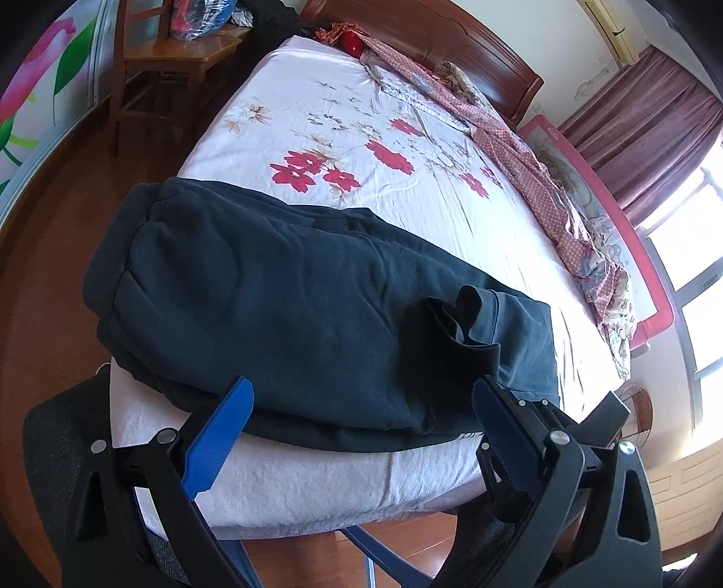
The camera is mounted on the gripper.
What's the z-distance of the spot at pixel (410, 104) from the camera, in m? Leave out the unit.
0.792
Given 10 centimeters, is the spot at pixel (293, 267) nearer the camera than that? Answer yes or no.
No.
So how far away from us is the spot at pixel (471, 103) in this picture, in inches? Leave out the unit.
42.0
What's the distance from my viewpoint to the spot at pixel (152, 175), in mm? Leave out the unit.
719
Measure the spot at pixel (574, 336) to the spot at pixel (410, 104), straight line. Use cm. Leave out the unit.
90.8
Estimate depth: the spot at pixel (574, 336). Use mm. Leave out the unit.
562
